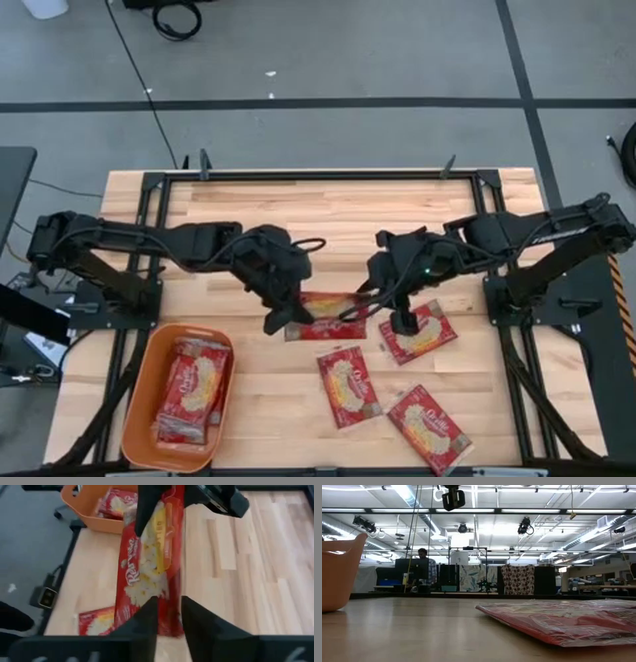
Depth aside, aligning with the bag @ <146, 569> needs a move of 18 mm to the left and 12 mm up.
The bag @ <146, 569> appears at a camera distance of 137 mm.
